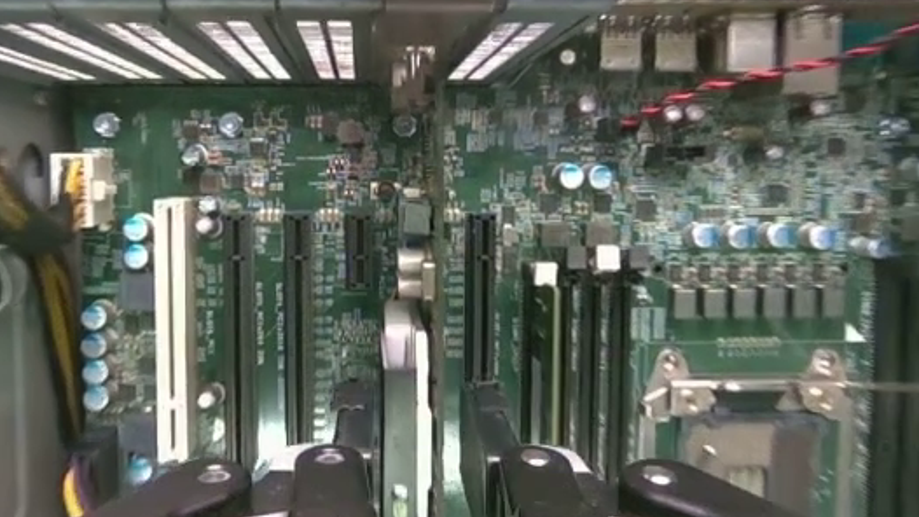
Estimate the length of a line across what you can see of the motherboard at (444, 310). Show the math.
Physical span: about 27.3 cm
Endpoints: (83, 324), (878, 295)
Span in pixels = sqrt((878 - 83)^2 + (324 - 295)^2) = 796 px
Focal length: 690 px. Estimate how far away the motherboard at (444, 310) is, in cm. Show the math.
Depth = focal length * physical span / span in pixels = 690 * 27.3 / 796 = 23.7 cm
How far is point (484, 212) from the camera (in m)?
0.234
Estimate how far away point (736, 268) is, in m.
0.237
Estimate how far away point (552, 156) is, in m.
0.235
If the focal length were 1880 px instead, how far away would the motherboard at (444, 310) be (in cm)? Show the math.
Depth = focal length * physical span / span in pixels = 1880 * 27.3 / 796 = 64.5 cm
